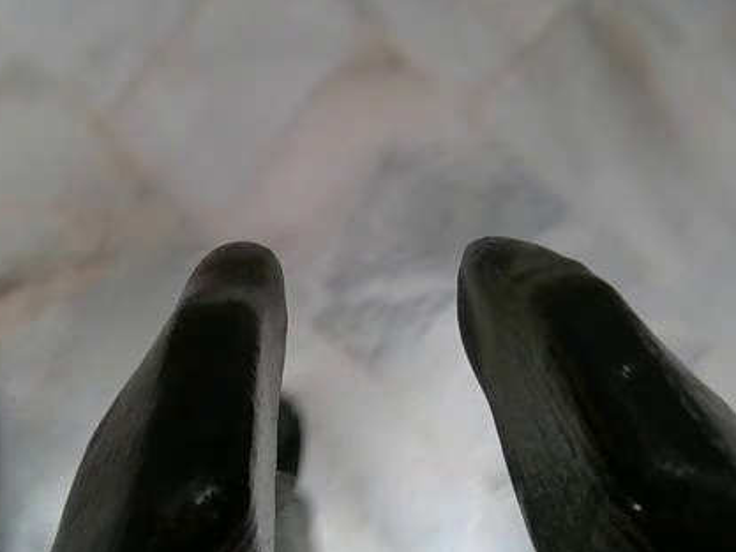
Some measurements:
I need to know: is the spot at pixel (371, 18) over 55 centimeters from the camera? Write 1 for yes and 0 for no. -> 1
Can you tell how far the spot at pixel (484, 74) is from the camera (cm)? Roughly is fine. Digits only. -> 71
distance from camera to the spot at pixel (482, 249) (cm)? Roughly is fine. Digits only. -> 11
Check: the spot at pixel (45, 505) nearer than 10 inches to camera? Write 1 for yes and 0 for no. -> 0
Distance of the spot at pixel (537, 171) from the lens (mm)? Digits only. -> 705
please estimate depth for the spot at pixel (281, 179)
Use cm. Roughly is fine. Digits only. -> 67
